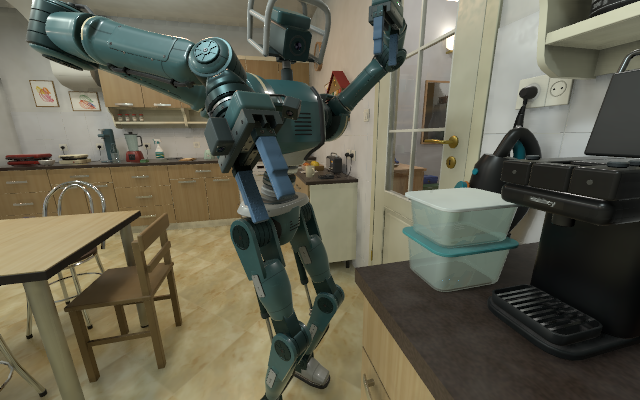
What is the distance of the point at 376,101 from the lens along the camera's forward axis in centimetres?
164.3

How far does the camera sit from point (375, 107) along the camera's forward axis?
1.662 m

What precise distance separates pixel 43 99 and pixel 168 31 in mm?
1714

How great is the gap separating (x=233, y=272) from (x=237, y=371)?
3.382 feet

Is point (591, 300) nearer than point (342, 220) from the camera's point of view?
Yes

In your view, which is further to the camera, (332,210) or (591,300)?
(332,210)

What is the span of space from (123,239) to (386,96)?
1.751 meters

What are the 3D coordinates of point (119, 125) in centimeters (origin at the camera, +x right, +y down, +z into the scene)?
(-259.1, -96.3, 326.0)

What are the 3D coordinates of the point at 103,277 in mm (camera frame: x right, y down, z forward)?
(-1173, 420, 1366)

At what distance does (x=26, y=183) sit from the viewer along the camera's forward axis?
2.765 meters

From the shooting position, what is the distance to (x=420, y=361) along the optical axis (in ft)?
1.150

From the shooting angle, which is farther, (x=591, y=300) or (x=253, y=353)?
(x=253, y=353)

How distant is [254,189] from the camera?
34.5cm

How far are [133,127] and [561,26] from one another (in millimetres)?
4162

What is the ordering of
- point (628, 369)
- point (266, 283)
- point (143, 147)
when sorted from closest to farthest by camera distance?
1. point (628, 369)
2. point (266, 283)
3. point (143, 147)

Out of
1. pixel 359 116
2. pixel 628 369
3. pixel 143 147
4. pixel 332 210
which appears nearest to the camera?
pixel 628 369

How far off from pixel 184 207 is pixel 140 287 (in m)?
2.136

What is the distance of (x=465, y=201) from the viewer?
0.466 meters

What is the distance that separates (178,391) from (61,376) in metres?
0.461

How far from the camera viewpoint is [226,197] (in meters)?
3.306

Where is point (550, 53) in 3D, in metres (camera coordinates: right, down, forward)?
(0.497, -0.316, 0.543)

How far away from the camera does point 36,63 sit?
2992mm

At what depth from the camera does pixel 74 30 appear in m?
0.353
